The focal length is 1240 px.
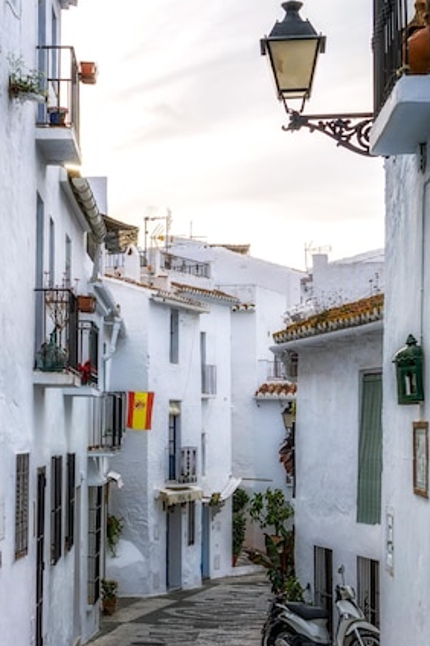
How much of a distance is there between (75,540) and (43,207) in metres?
6.95

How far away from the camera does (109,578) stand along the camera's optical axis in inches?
1325

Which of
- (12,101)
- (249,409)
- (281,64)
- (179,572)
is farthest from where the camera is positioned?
(249,409)

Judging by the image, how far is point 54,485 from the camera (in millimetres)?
17199

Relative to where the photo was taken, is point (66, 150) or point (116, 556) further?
point (116, 556)

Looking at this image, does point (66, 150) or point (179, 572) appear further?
point (179, 572)

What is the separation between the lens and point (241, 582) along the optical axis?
38.4 m

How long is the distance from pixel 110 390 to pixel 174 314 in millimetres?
3553

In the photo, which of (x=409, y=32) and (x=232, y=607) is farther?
(x=232, y=607)

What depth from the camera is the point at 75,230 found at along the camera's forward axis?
20.9 m

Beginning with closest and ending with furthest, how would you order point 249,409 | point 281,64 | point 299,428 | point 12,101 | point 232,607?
point 281,64 < point 12,101 < point 299,428 < point 232,607 < point 249,409

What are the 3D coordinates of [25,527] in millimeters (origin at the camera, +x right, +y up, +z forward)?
(-2154, -2327, 14059)

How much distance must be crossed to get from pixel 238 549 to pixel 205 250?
1324 cm

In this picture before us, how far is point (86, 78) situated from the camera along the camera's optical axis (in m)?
16.5

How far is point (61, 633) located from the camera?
18284 millimetres

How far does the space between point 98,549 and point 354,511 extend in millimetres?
9452

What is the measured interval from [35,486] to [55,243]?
4059 mm

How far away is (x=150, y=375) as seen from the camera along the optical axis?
34.9 m

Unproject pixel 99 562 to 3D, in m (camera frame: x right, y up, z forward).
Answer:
(-2.42, -5.05, 26.09)

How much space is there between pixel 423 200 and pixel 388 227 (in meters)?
1.45

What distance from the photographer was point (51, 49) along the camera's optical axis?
16456 millimetres

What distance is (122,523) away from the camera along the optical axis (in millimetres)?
34231

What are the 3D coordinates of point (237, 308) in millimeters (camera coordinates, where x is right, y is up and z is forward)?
(796, 522, 44797)
